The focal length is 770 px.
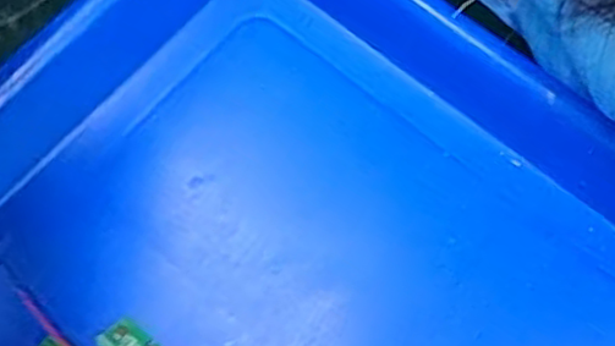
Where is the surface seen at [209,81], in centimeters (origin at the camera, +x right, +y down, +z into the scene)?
(-3.3, -3.2, 28.2)

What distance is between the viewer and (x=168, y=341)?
0.245 metres

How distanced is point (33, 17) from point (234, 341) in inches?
5.73

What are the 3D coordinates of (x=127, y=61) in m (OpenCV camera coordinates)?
(-0.061, -0.038, 0.283)

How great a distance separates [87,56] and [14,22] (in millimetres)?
44

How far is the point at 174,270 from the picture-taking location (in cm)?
25.7

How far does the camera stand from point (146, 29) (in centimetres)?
28.3

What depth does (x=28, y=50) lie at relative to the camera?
10.50 inches

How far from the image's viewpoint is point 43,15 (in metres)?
0.306

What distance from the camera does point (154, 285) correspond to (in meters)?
0.255

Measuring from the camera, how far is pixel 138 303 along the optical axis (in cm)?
25.2

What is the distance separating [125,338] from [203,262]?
3.3 centimetres

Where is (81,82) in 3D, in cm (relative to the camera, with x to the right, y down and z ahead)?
(-7.5, -3.0, 27.7)

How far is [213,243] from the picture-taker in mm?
257

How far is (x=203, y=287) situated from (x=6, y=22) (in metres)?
0.127

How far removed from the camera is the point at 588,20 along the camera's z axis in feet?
0.646

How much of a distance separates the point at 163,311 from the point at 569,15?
152mm
